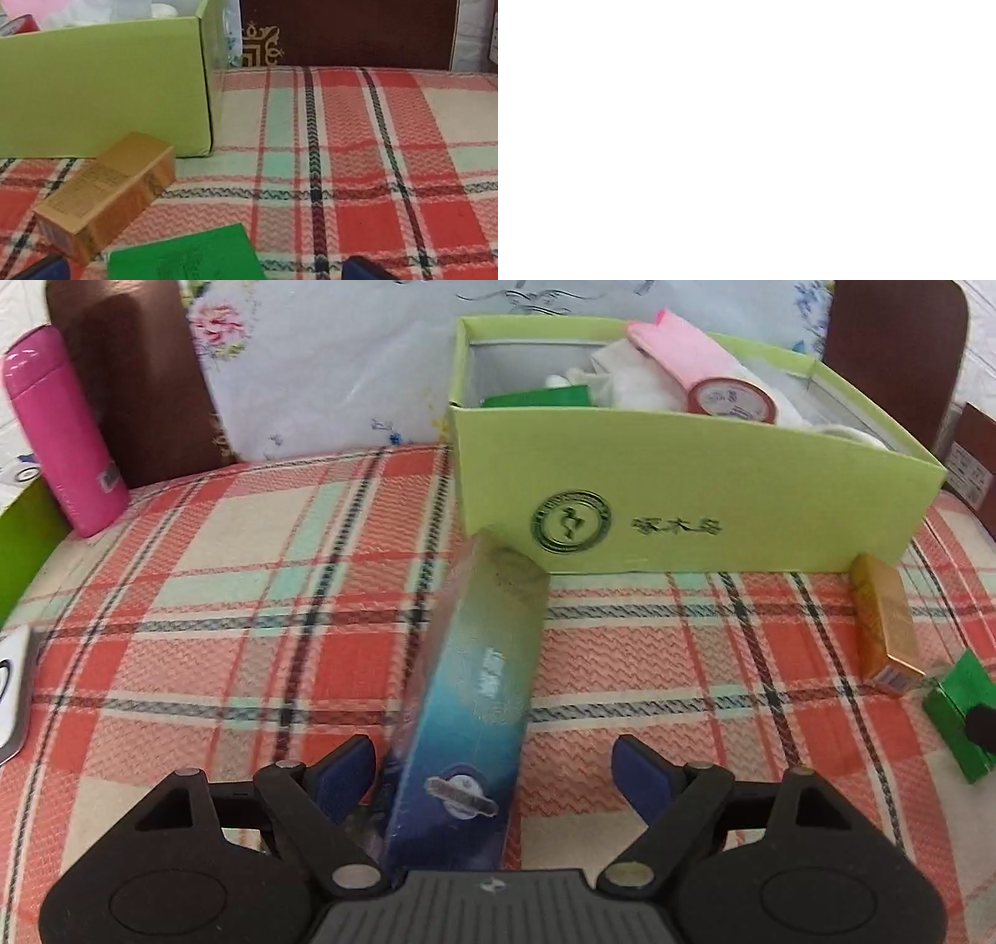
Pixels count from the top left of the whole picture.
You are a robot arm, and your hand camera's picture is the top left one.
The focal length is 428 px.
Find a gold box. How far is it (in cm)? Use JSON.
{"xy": [111, 196], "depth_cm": 20.8}
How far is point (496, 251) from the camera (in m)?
0.176
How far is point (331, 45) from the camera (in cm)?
37.4
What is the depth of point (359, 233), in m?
0.203
